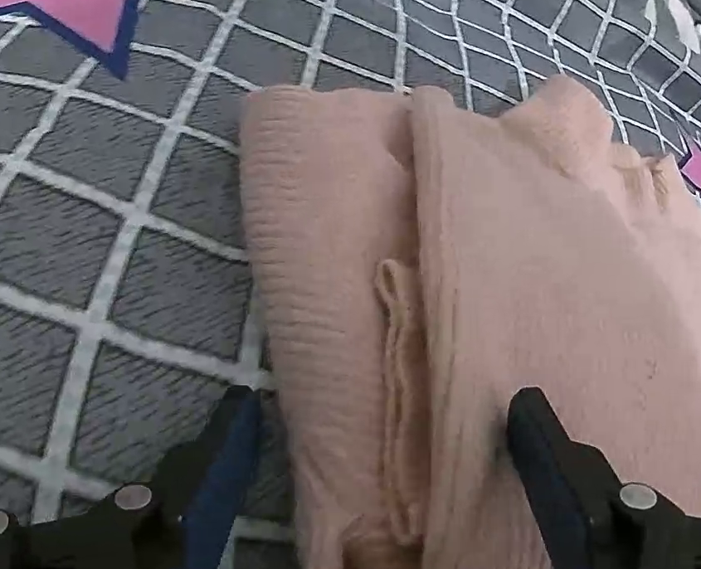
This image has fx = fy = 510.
I want to know how far pixel (430, 333) is from the camera. Measure in centimeters. Reply in plain English.
12.1 centimeters.
I want to know how far pixel (257, 358) is from the camera. Measure in centimeters. Reply in plain English.
13.2 centimeters.
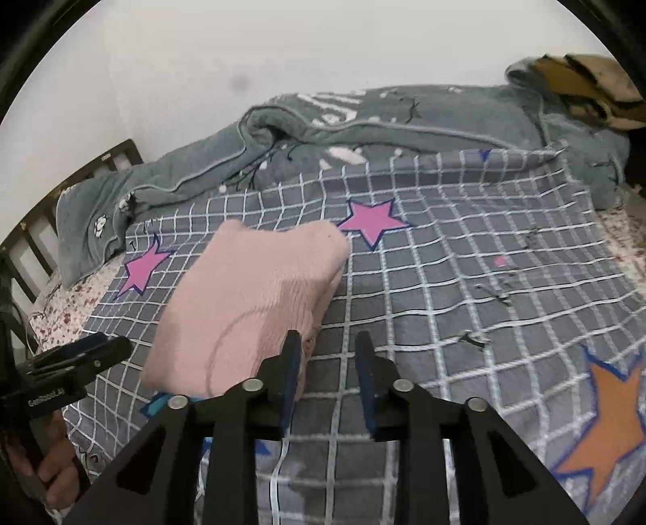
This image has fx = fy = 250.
I want to know how far pixel (373, 431) is from the camera. Measure in centimeters. Reply in plain English.
6.7 centimeters.
I want to know how far pixel (263, 178) is from the camera. Measure in centimeters. Reply in plain English.
46.7 centimeters.
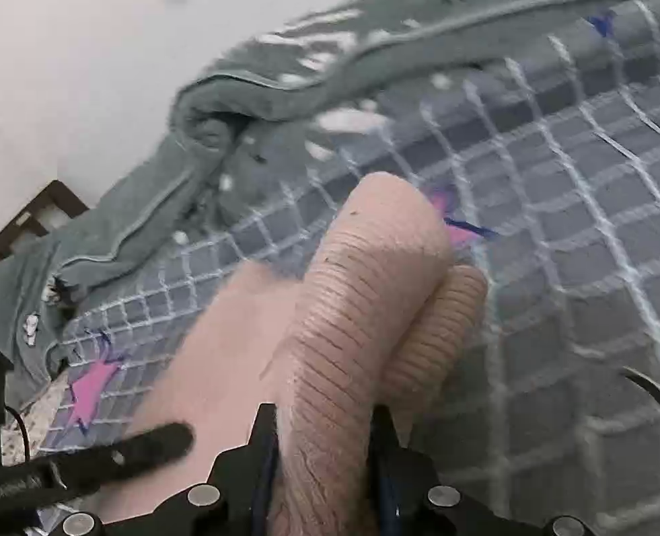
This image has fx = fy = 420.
I want to know how far pixel (432, 132) is from the camera. Measure in centimeters. Reply in plain English.
33.2 centimeters.
I want to know how far pixel (386, 111) is from the camera. Measure in centimeters. Reply in plain English.
37.6 centimeters.
